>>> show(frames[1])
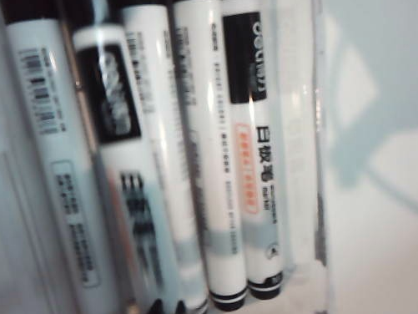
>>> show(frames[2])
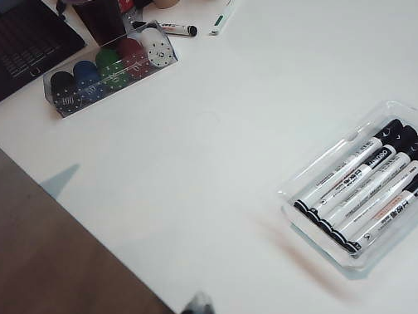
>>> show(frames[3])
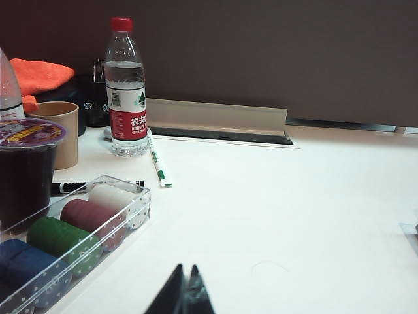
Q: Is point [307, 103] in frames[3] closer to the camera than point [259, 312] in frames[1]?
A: No
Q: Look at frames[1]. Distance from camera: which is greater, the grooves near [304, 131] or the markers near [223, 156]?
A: grooves
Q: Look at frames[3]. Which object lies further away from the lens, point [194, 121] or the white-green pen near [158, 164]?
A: point [194, 121]
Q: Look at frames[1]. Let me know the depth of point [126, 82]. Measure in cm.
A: 10.0
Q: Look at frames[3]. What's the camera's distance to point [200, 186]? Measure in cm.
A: 46.3
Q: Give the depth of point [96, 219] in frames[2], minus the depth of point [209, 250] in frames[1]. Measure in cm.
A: 30.7
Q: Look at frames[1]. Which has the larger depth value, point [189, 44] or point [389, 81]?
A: point [389, 81]
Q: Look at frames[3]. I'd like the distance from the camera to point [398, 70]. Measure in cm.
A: 69.0
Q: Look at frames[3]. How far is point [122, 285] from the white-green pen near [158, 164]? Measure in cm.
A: 24.8
